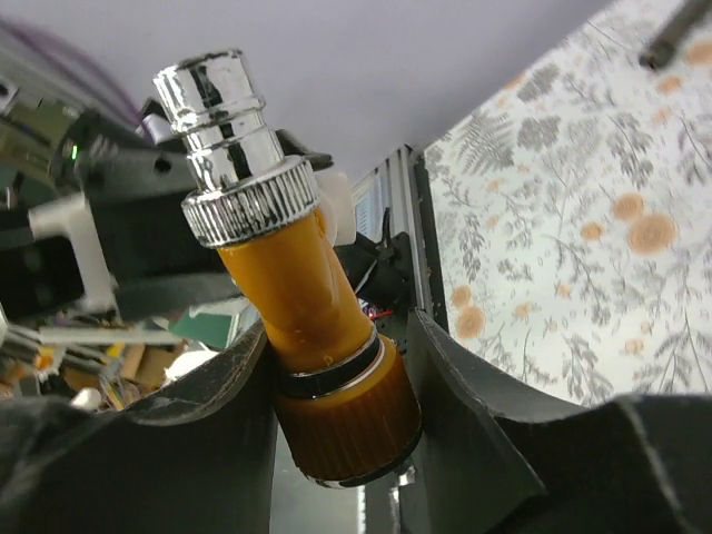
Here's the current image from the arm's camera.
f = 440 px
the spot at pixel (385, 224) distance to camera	72.5 centimeters
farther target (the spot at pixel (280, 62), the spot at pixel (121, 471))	The spot at pixel (280, 62)
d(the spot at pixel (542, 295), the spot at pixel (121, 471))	46.2 centimeters
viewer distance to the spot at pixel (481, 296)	51.4 centimeters
